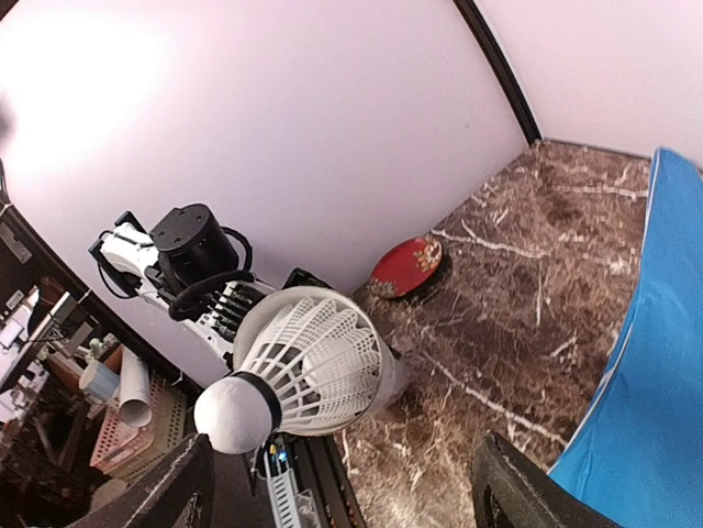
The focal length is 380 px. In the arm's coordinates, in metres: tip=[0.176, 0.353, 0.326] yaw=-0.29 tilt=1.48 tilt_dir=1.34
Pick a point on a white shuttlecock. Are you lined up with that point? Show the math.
White shuttlecock: at (315, 365)
Where the gripper would land if lowered straight down: below the picture
Error right in the picture ≈ -0.018 m
Error up in the picture ≈ 0.050 m
Picture right, in the arm's axes = (cos(yaw), sin(yaw)) = (cos(-0.29), sin(-0.29)) = (0.958, -0.286)
Picture up, in the arm's axes = (-sin(yaw), cos(yaw)) = (0.286, 0.958)
Move = error right · picture right + error up · picture up = -0.018 · (0.958, -0.286) + 0.050 · (0.286, 0.958) = (-0.003, 0.053) m
Goal = tip + move = (0.176, 0.353) + (-0.003, 0.053) = (0.173, 0.406) m
Distance to move = √((-0.003)² + 0.053²) = 0.053 m
Lined up (within 0.02 m)? 0.053 ≥ 0.02, so no
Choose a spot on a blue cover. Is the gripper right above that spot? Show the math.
Blue cover: at (631, 462)
Where the gripper would land if lowered straight down: below the picture
Error right in the picture ≈ 0.120 m
Error up in the picture ≈ 0.058 m
Picture right, in the arm's axes = (cos(yaw), sin(yaw)) = (cos(-0.29), sin(-0.29)) = (0.958, -0.286)
Picture up, in the arm's axes = (-sin(yaw), cos(yaw)) = (0.286, 0.958)
Move = error right · picture right + error up · picture up = 0.120 · (0.958, -0.286) + 0.058 · (0.286, 0.958) = (0.132, 0.021) m
Goal = tip + move = (0.176, 0.353) + (0.132, 0.021) = (0.308, 0.374) m
Distance to move = √(0.132² + 0.021²) = 0.134 m
Lined up (within 0.02 m)? 0.134 ≥ 0.02, so no
